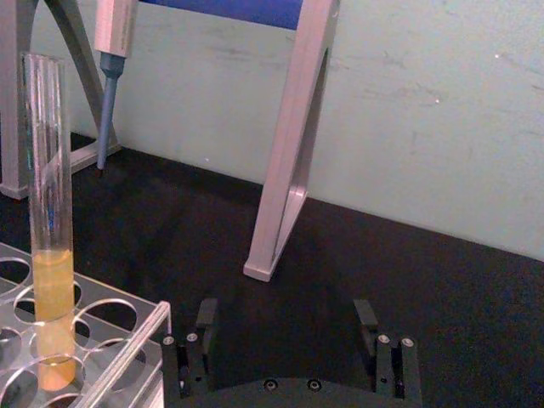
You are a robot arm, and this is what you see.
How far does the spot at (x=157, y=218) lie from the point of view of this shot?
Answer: Approximately 14.4 inches.
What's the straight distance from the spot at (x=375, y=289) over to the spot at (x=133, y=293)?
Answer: About 8.6 inches.
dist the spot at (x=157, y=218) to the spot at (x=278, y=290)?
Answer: Approximately 6.2 inches.
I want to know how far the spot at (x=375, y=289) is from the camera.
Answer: That's 12.6 inches.
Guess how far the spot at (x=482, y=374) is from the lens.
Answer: Close to 10.2 inches.
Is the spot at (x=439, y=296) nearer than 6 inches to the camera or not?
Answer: no
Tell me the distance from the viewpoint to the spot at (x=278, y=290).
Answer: 11.9 inches.
